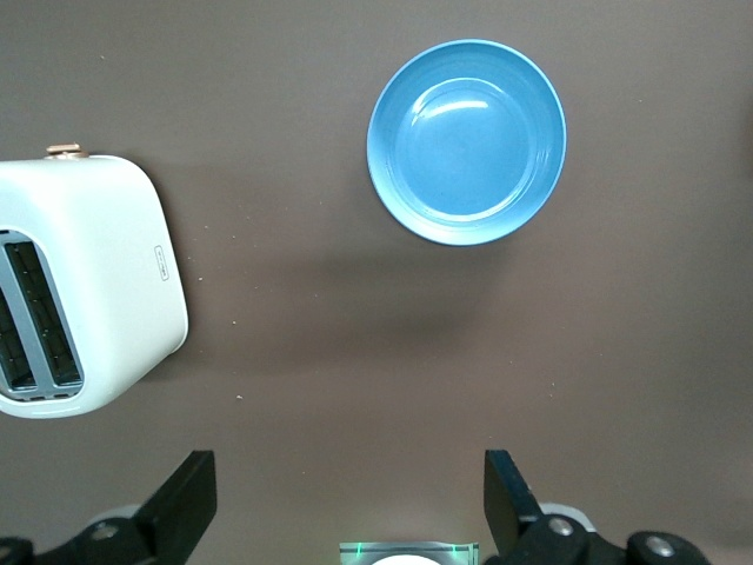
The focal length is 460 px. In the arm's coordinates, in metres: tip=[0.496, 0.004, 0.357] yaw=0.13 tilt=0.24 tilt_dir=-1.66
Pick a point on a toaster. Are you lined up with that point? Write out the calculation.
Toaster: pixel (92, 300)
Where the gripper would land: (387, 239)
Gap right in the image ≈ -0.243 m
Gap up in the image ≈ -0.016 m
Image right, in the arm's axes = (cos(yaw), sin(yaw)) = (cos(0.13), sin(0.13)) = (0.992, 0.130)
Image up, in the arm's axes = (-sin(yaw), cos(yaw)) = (-0.130, 0.992)
Move = gap right · image right + gap up · image up = -0.243 · (0.992, 0.130) + (-0.016) · (-0.130, 0.992) = (-0.239, -0.047) m
New position = tip + move = (0.496, 0.004) + (-0.239, -0.047) = (0.257, -0.043) m
Length of the move = √((-0.239)² + (-0.047)²) = 0.244 m
Lined up (within 0.02 m)? 0.244 ≥ 0.02, so no
